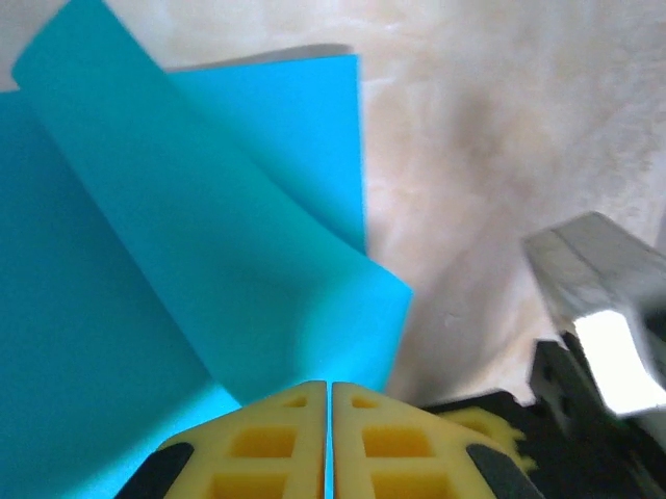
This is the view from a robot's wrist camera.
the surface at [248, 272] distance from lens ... 0.090 m
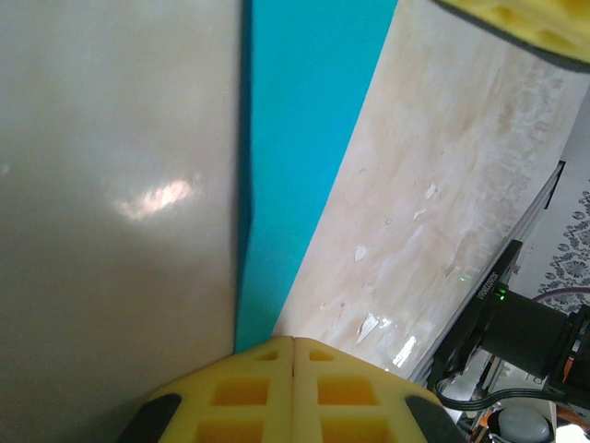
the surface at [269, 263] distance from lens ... 0.076 m
